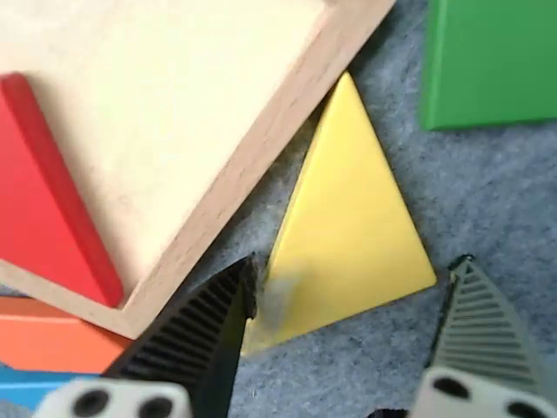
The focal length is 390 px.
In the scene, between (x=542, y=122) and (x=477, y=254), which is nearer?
(x=542, y=122)

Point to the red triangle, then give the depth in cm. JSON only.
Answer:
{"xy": [48, 200], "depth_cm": 9.8}

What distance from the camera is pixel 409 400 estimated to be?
0.16 meters

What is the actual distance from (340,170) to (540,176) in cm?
5.6

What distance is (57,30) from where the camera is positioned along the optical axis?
86mm

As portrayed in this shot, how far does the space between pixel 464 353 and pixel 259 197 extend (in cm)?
6.1

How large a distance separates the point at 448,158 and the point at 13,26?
108mm

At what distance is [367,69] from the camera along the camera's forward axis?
9.3cm

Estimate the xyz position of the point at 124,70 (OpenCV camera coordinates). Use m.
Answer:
(-0.035, -0.032, 0.091)

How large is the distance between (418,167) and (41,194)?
97 mm

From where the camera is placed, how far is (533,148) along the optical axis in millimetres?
103

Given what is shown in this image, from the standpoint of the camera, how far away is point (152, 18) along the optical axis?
8.5cm

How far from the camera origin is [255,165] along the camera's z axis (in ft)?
0.32

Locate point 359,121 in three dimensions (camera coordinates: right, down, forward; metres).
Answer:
(0.019, -0.020, 0.092)

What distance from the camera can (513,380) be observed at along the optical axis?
0.241ft

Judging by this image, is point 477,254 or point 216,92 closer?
point 216,92

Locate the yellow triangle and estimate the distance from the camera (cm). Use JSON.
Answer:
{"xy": [348, 219], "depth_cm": 10.5}

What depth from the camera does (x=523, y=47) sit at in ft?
0.27
